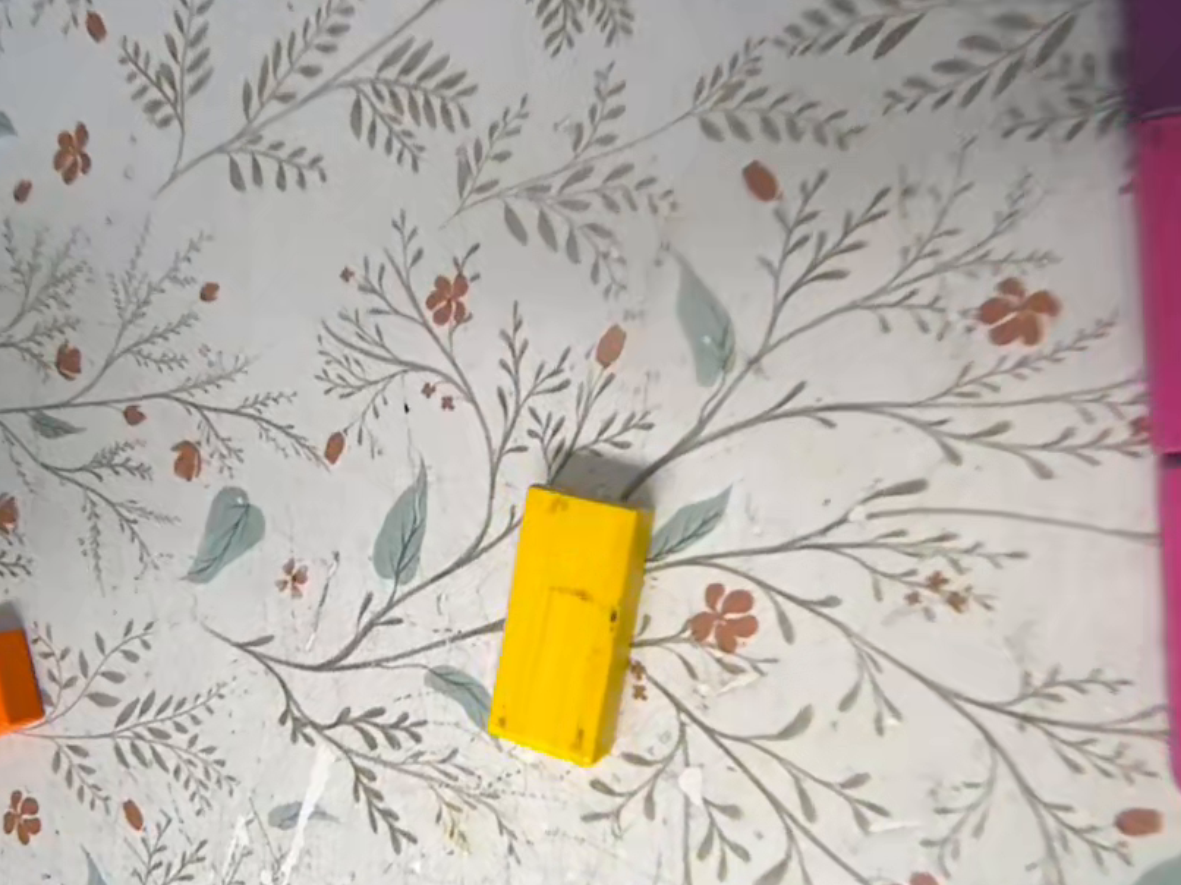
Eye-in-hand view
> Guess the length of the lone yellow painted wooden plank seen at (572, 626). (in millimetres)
60 millimetres
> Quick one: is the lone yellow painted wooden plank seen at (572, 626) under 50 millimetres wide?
yes
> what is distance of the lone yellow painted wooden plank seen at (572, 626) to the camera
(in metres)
0.238 metres
